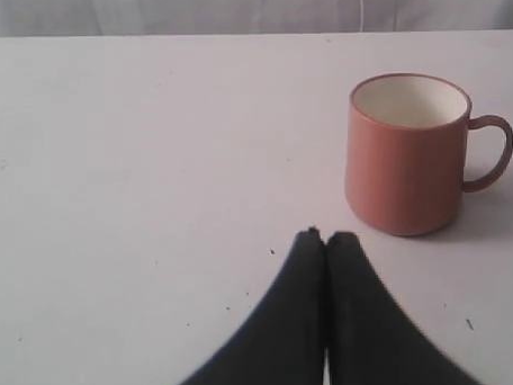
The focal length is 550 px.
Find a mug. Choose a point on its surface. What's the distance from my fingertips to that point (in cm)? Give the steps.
Where the fingertips would meet: pixel (326, 271), depth ~ 12.0 cm
Mug: pixel (399, 157), depth ~ 34.8 cm
Forward = object depth - fingertip depth = 34.8 - 12.0 = 22.8 cm
Right of the fingertips ~ 4.9 cm
Down from the fingertips ~ -1.1 cm
Distance = sqrt(forward**2 + right**2 + down**2) = sqrt(22.8**2 + 4.9**2 + (-1.1)**2) = 23.3 cm
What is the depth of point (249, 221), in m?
0.399
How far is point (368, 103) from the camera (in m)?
0.395
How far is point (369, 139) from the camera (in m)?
0.355
